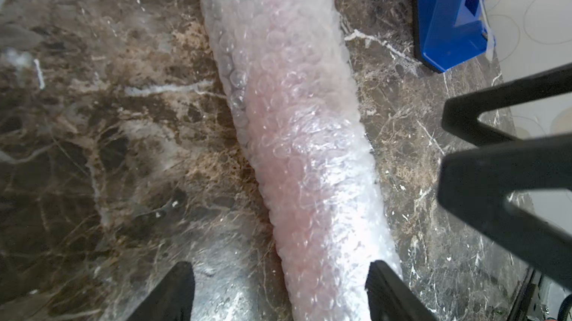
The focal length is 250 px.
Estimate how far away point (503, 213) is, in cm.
6.6
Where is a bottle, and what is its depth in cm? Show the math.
Pixel: (284, 125)
Edge pixels: (240, 144), (358, 110)
Span in the image = sqrt((358 - 240)^2 + (144 - 110)^2) = 123 px
Actual span: about 6.7 cm
Depth = focal length * actual span / span in the image = 250 * 6.7 / 123 = 13.6 cm
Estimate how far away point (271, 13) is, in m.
0.13
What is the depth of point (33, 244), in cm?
10.0
